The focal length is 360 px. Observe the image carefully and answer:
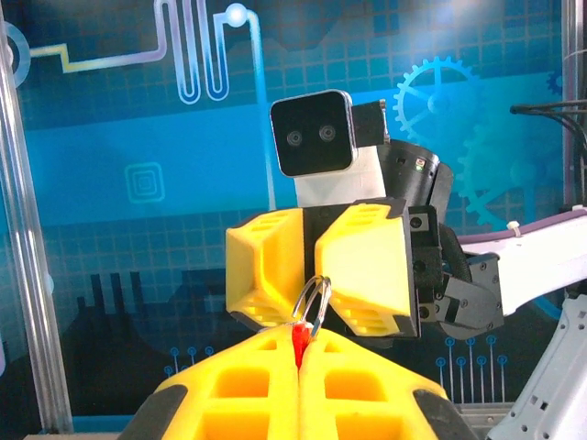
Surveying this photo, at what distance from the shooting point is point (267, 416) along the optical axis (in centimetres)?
5.7

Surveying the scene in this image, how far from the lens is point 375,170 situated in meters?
0.196

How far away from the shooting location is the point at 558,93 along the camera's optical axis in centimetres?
59.6

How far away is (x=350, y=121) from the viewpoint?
7.32 inches

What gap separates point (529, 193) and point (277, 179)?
44.5cm

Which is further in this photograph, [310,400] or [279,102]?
[279,102]

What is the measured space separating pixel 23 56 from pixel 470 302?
85.1 centimetres

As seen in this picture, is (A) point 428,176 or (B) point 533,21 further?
(B) point 533,21

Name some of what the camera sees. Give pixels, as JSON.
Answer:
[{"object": "keyring", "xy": [298, 342]}]

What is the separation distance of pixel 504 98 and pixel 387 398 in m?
0.685

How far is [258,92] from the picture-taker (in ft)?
2.100

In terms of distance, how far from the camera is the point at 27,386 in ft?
2.298

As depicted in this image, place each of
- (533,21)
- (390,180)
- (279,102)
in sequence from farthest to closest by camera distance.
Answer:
(533,21) > (390,180) > (279,102)

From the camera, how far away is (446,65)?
60.6 cm

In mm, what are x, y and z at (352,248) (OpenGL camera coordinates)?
(19, -9, -112)

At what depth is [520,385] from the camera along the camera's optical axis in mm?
666

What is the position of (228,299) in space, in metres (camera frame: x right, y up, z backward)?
(-0.025, -0.030, -0.136)

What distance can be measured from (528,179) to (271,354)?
687 mm
